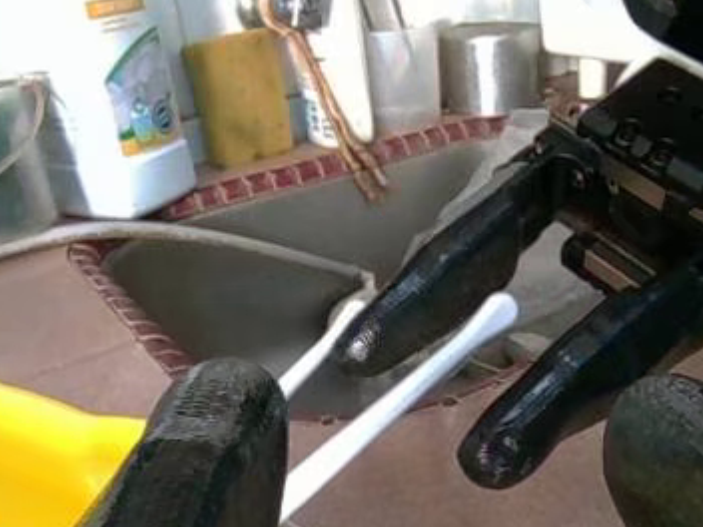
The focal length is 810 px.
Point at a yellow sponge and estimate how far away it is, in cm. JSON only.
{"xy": [236, 76], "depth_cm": 58.4}
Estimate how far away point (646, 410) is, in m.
0.095
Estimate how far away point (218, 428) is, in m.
0.081
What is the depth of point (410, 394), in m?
0.161
